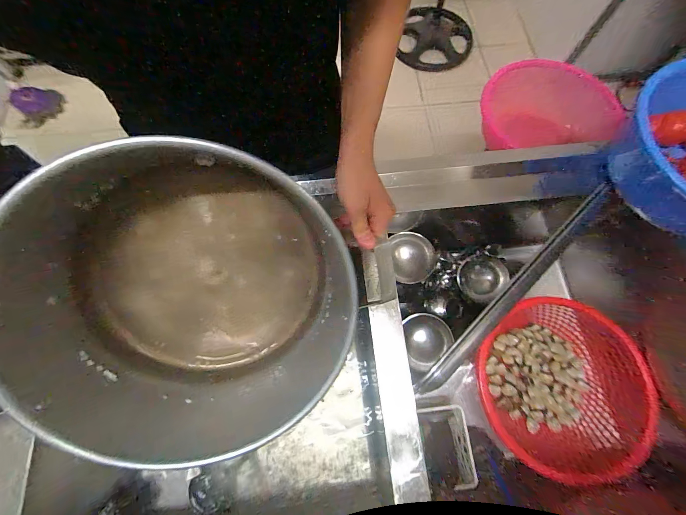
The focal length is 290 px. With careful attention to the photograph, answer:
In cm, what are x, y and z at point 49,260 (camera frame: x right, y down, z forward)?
(-37.7, 0.4, 37.7)

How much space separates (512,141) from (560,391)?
0.679 metres

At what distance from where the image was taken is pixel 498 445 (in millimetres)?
600

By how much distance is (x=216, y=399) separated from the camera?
19.38 inches

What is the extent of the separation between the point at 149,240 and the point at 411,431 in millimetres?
483

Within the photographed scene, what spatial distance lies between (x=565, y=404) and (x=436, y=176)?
1.621m

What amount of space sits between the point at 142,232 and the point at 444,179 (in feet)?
6.280

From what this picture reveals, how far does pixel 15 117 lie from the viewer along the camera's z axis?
1.465m

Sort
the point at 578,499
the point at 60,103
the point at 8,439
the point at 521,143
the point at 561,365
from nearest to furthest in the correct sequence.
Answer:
the point at 8,439 < the point at 578,499 < the point at 561,365 < the point at 521,143 < the point at 60,103

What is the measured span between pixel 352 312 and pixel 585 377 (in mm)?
677

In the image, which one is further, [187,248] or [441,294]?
[441,294]

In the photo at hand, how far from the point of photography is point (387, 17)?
1.005 ft

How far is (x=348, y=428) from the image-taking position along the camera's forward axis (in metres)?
0.624

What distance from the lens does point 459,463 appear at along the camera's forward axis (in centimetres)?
60.1

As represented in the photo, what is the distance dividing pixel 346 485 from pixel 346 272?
0.535 m

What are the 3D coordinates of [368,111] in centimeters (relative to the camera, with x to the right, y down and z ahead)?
(2.8, -16.2, 32.6)

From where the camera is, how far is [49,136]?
1.566m

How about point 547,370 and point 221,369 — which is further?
point 547,370

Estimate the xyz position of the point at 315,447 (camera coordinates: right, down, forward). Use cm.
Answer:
(-5.8, 39.7, 61.5)

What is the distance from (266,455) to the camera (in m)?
0.604

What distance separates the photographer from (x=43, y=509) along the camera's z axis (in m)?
0.455

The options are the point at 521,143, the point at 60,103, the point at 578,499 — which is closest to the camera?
the point at 578,499

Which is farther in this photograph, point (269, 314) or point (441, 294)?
point (441, 294)
